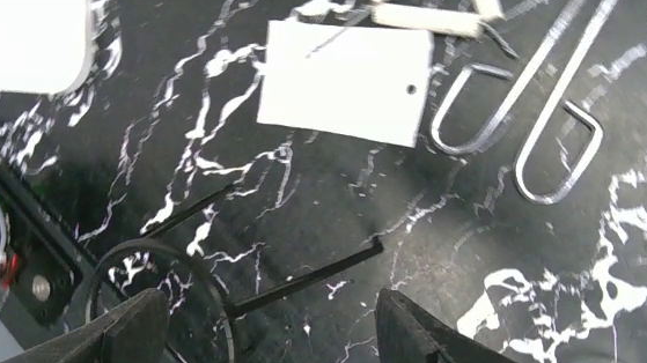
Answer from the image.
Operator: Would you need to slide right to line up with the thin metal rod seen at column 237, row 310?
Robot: No
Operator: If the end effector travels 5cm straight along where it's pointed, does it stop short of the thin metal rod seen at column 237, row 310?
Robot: Yes
